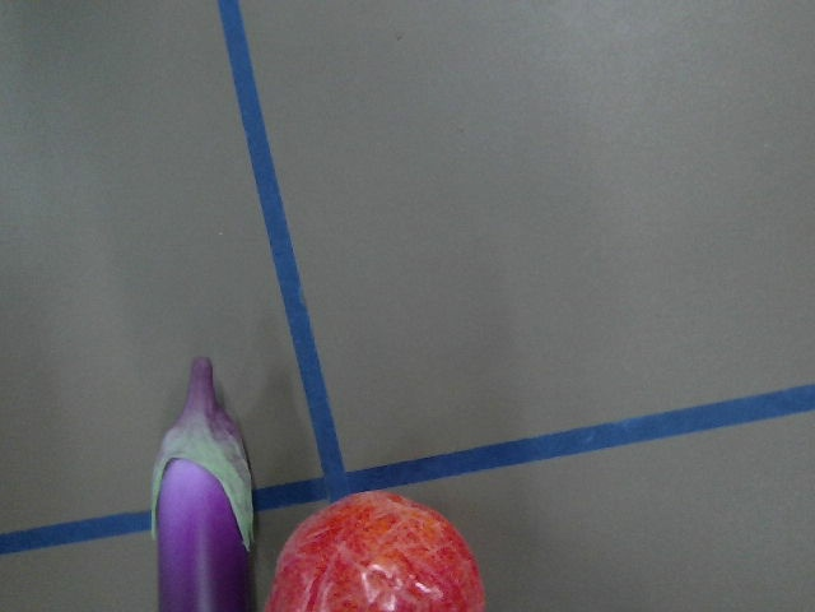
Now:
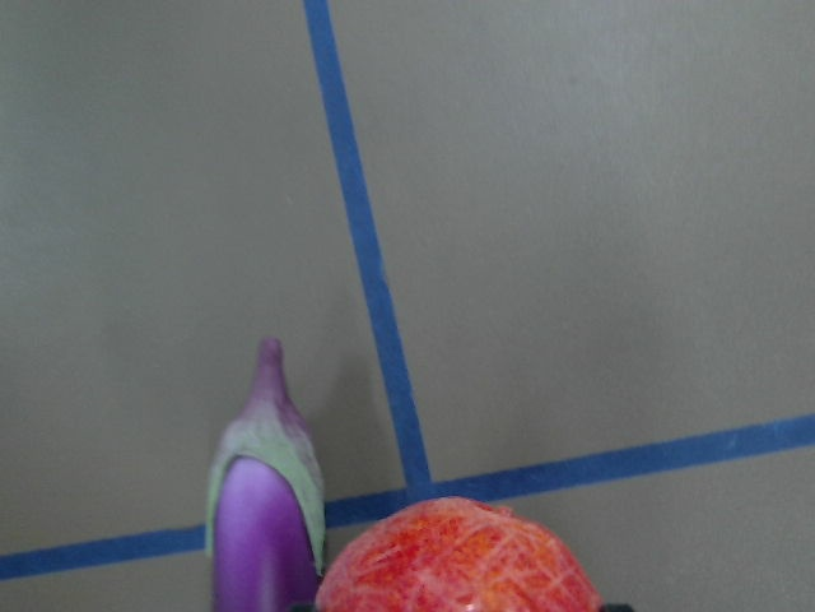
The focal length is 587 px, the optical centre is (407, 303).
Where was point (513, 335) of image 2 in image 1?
[412, 348]
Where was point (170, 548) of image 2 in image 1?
[128, 530]
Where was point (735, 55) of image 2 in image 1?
[602, 99]
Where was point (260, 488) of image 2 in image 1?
[192, 484]
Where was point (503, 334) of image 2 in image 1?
[403, 346]
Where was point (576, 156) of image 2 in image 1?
[465, 190]
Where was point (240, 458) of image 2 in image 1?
[175, 460]
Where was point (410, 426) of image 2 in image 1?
[326, 425]
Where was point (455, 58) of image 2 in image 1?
[361, 99]
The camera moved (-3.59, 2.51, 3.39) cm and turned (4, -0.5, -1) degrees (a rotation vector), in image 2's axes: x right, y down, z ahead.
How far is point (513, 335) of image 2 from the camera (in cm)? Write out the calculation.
Same point in image 1: (412, 348)
Lens distortion: small
With the camera's turn undone = (412, 348) rotated by (-4, 0.5, 1) degrees = (416, 390)
Shift in x = 416 - 513 = -97 px
Pixels from centre = 416 - 407 = 9 px
Depth = (focal length * move right - pixels from centre * move ahead) / shift = (587 * (-3.59) - 9 * 3.39) / (-97) = (-2107.33 - 30.51) / (-97) = -2137.84 / (-97) = 22.0 cm
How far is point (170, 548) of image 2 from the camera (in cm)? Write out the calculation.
Same point in image 1: (128, 530)
Lens distortion: small
With the camera's turn undone = (128, 530) rotated by (-4, 0.5, 1) degrees = (122, 572)
Shift in x = 122 - 170 = -48 px
Pixels from centre = 122 - 407 = -285 px
Depth = (focal length * move right - pixels from centre * move ahead) / shift = (587 * (-3.59) - (-285) * 3.39) / (-48) = (-2107.33 - (-966.15)) / (-48) = -1141.18 / (-48) = 23.8 cm
